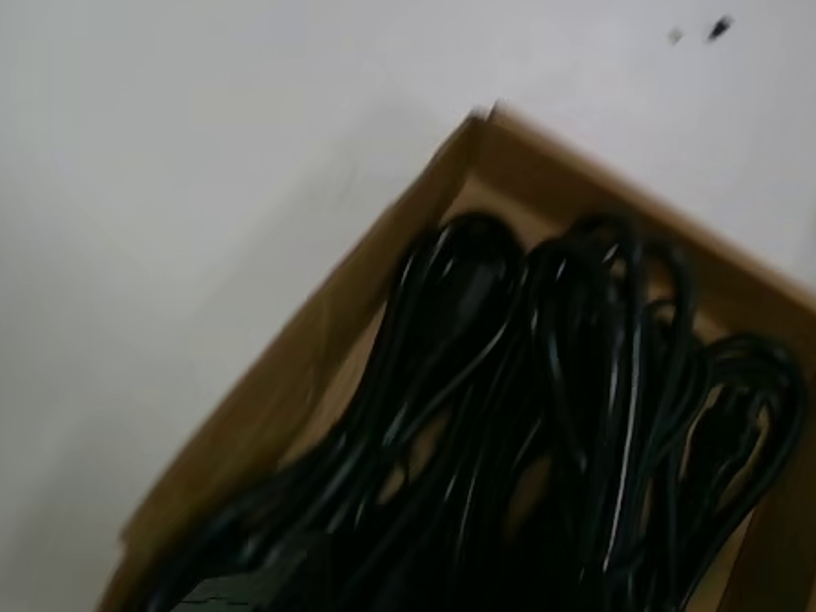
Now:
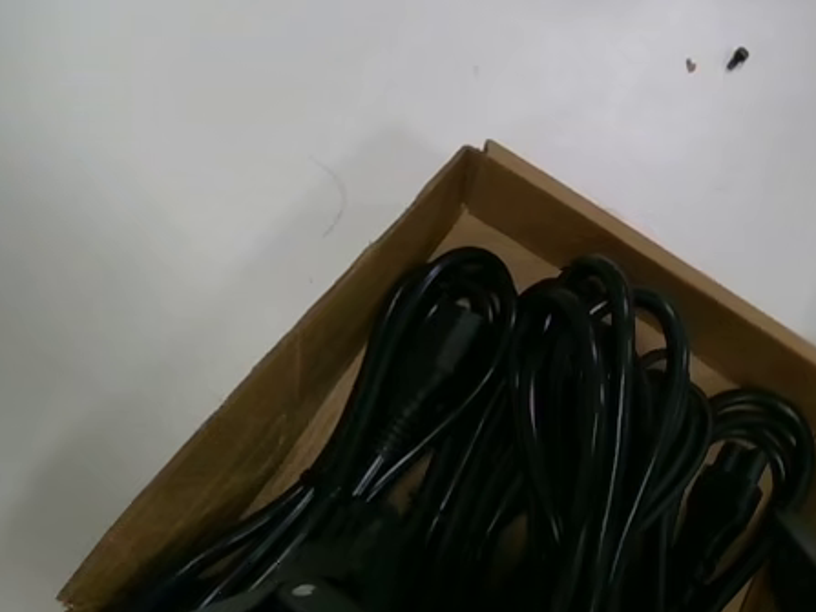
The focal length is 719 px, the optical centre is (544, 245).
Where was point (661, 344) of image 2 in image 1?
[664, 293]
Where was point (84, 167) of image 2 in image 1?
[101, 146]
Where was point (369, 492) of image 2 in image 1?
[398, 438]
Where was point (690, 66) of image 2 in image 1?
[675, 37]
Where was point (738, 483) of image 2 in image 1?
[738, 421]
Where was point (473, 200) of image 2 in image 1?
[480, 164]
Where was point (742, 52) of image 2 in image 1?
[724, 21]
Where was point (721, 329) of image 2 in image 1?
[718, 278]
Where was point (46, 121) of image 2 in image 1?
[61, 103]
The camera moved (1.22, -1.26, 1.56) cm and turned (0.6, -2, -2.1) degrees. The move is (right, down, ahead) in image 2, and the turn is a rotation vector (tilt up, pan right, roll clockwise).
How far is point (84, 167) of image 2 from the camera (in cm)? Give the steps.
In image 1: (101, 146)
Lens distortion: small
With the camera's turn undone = (101, 146) rotated by (-0.6, 2, 2.1) degrees = (139, 140)
Shift in x = 139 - 84 = 55 px
Pixels from centre = 139 - 544 = -405 px
Depth = (focal length · move right - pixels from centre · move ahead) / shift = (719 · 1.22 - (-405) · 1.56) / 55 = (877.18 - (-631.8)) / 55 = 1508.98 / 55 = 27.4 cm
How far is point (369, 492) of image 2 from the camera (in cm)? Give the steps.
In image 1: (398, 438)
Lens distortion: small
With the camera's turn undone = (398, 438) rotated by (-0.6, 2, 2.1) degrees = (417, 440)
Shift in y = 440 - 492 = -52 px
Pixels from centre = 440 - 245 = 195 px
Depth = (focal length · move down - pixels from centre · move ahead) / shift = (719 · (-1.26) - 195 · 1.56) / (-52) = (-905.94 - 304.2) / (-52) = -1210.14 / (-52) = 23.3 cm
